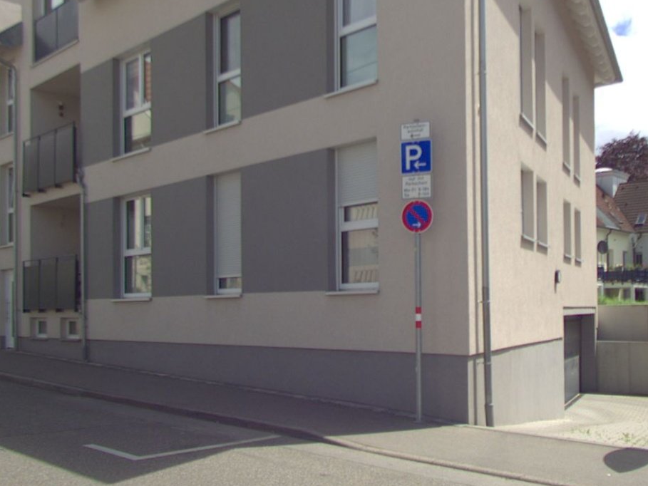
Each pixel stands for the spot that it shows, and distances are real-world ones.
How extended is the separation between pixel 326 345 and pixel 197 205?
162 inches

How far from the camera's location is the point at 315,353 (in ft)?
35.3

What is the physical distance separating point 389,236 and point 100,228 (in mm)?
8357

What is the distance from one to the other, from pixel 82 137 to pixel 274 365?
801 cm

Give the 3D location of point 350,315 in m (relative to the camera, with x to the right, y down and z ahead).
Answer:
(0.40, 1.02, 10.26)

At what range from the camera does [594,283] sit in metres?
19.6

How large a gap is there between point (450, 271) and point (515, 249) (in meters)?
2.49

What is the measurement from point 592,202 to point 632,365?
4.64 m

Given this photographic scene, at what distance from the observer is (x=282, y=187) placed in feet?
37.8

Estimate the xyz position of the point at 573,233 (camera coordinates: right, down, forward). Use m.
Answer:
(5.93, -0.23, 16.53)

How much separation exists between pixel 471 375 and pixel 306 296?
320 cm

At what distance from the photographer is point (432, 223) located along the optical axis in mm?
8988

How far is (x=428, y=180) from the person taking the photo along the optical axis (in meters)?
9.06

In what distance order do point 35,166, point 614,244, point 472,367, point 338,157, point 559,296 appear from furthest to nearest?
point 614,244
point 35,166
point 559,296
point 338,157
point 472,367

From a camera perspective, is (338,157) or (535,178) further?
(535,178)

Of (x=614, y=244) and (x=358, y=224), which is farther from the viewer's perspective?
(x=614, y=244)

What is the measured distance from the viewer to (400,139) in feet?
31.5

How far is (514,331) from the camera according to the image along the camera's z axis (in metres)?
10.8

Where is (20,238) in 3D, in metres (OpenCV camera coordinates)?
(-7.76, -0.09, 18.97)

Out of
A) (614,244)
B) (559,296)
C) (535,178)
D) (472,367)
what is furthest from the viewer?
(614,244)

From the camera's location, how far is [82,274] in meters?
16.1

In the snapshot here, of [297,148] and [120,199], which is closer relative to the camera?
[297,148]

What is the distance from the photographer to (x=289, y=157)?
11.4 m
